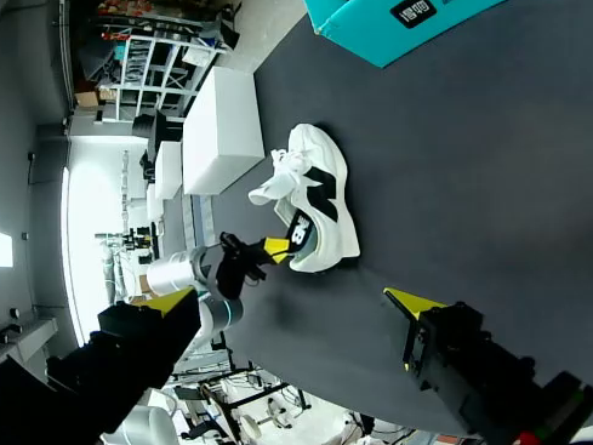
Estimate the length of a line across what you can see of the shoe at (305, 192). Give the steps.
Actual span ≈ 23.3 cm
Edge pixels: (280, 150), (343, 257)
Span in the image = sqrt((343 - 280)^2 + (257 - 150)^2) = 124 px
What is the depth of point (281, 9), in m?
1.999
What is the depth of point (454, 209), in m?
0.303
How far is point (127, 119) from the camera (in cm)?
405.5
